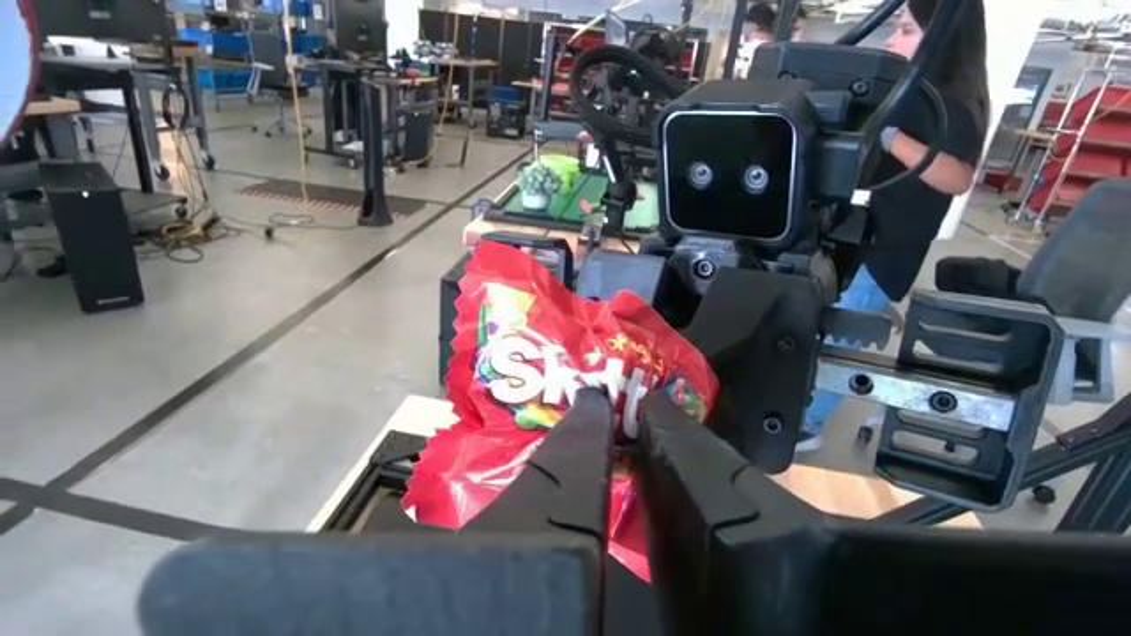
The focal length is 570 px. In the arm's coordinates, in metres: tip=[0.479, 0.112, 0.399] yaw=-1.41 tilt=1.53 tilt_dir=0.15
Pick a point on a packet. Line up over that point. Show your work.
Packet: pixel (538, 416)
Going straight down, the gripper lands at: (622, 422)
Offset right in the image ≈ -0.016 m
Offset up in the image ≈ -0.001 m
Image right, in the arm's axes = (cos(yaw), sin(yaw)) = (cos(-1.41), sin(-1.41)) = (0.160, -0.987)
Image up, in the arm's axes = (-sin(yaw), cos(yaw)) = (0.987, 0.160)
Move = offset right * image right + offset up * image up = -0.016 * (0.160, -0.987) + (-0.001) * (0.987, 0.160) = (-0.004, 0.016) m
Goal = tip + move = (0.479, 0.112) + (-0.004, 0.016) = (0.475, 0.128) m
Distance to move = sqrt((-0.004)^2 + 0.016^2) = 0.016 m
Lined up before moving (within 0.02 m)? 0.016 < 0.02, so yes
